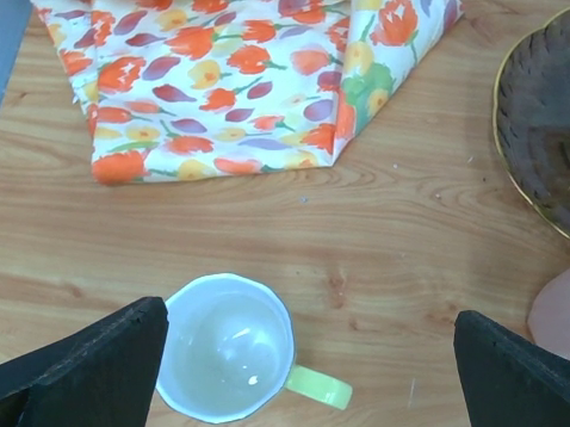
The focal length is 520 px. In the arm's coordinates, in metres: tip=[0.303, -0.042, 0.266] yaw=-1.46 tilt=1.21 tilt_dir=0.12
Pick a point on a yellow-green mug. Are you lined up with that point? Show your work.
Yellow-green mug: at (227, 367)
Going straight down, the gripper lands at: (319, 374)
Offset right in the image ≈ -0.070 m
Offset up in the image ≈ 0.013 m
Image right, in the arm's axes = (cos(yaw), sin(yaw)) = (cos(-1.46), sin(-1.46)) = (0.111, -0.994)
Image up, in the arm's axes = (-sin(yaw), cos(yaw)) = (0.994, 0.111)
Move = offset right × image right + offset up × image up = -0.070 × (0.111, -0.994) + 0.013 × (0.994, 0.111) = (0.005, 0.071) m
New position = tip + move = (0.303, -0.042) + (0.005, 0.071) = (0.308, 0.029) m
Length of the move = √(0.005² + 0.071²) = 0.071 m
Lined up (within 0.02 m)? 0.071 ≥ 0.02, so no
